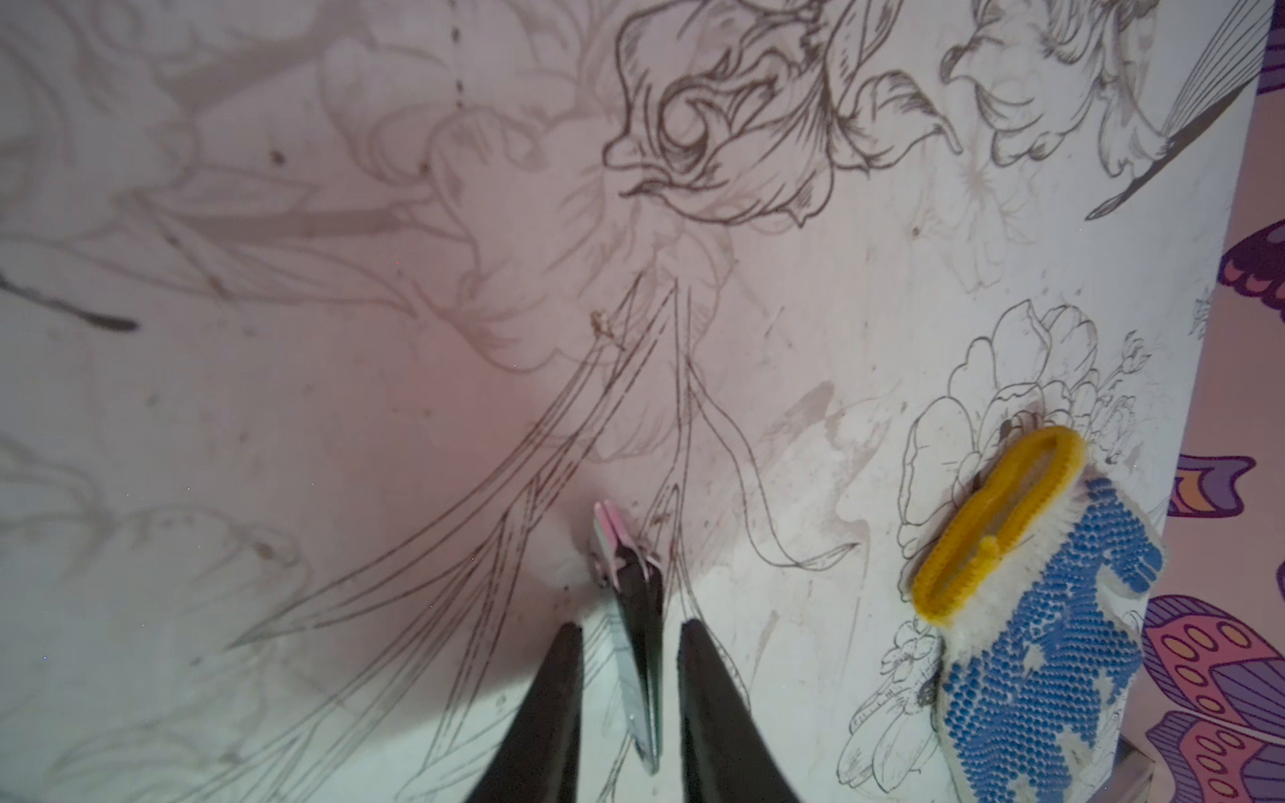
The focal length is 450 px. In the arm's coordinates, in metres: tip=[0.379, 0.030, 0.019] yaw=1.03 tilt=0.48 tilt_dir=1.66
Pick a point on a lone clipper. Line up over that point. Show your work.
Lone clipper: pixel (630, 666)
Going straight down, the gripper lands at: (635, 648)
Error right in the image ≈ -0.001 m
Error up in the image ≈ -0.004 m
Image right, in the arm's axes = (cos(yaw), sin(yaw)) = (cos(1.03), sin(1.03)) = (0.515, 0.857)
Image up, in the arm's axes = (-sin(yaw), cos(yaw)) = (-0.857, 0.515)
Move = error right × image right + error up × image up = -0.001 × (0.515, 0.857) + (-0.004) × (-0.857, 0.515) = (0.003, -0.003) m
New position = tip + move = (0.379, 0.030) + (0.003, -0.003) = (0.382, 0.027) m
Distance to move = √(0.003² + (-0.003)²) = 0.004 m
Already lined up (within 0.02 m)? 0.004 < 0.02, so yes
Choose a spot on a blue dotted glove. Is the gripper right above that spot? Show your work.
Blue dotted glove: pixel (1044, 625)
Going straight down, the gripper lands at: (635, 648)
Error right in the image ≈ 0.173 m
Error up in the image ≈ -0.045 m, after correcting for the viewing angle (in raw pixels, the point is above the landing spot)
Image right, in the arm's axes = (cos(yaw), sin(yaw)) = (cos(1.03), sin(1.03)) = (0.515, 0.857)
Image up, in the arm's axes = (-sin(yaw), cos(yaw)) = (-0.857, 0.515)
Move = error right × image right + error up × image up = 0.173 × (0.515, 0.857) + (-0.045) × (-0.857, 0.515) = (0.128, 0.125) m
New position = tip + move = (0.379, 0.030) + (0.128, 0.125) = (0.507, 0.155) m
Distance to move = √(0.128² + 0.125²) = 0.179 m
Lined up (within 0.02 m)? 0.179 ≥ 0.02, so no
